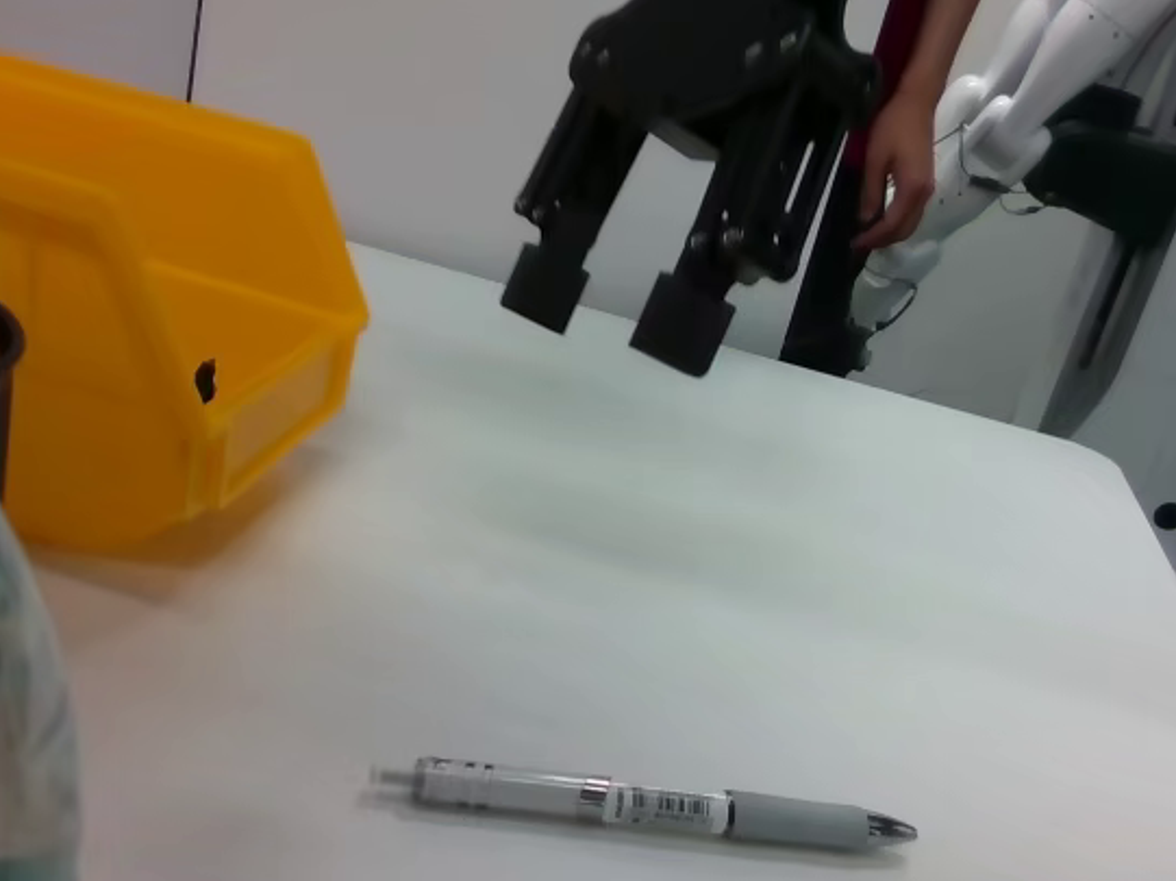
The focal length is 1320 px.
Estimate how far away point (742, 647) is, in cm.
45.6
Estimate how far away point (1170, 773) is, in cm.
44.2
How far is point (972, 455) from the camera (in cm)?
69.9
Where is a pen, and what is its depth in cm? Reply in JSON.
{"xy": [653, 803], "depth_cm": 34.9}
